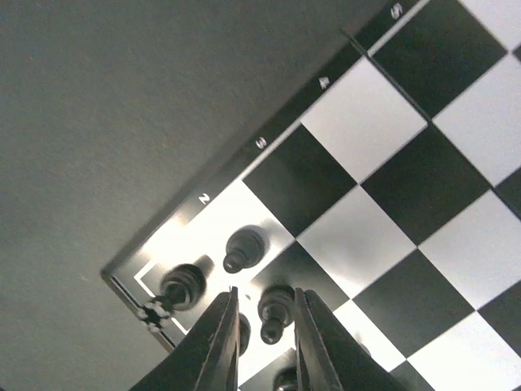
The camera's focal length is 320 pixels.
### Check whether the pawn seen at (245, 246) measures more than 1.3 in from side to side.
No.

### Please determine how far apart the board seen at (377, 186) and the pawn seen at (245, 246) are. Answer in a sentence.
I get 2.1 in.

### how far away is the pawn seen at (245, 246) from the camera in this shot
Tell me briefly.
Looks like 4.6 in.

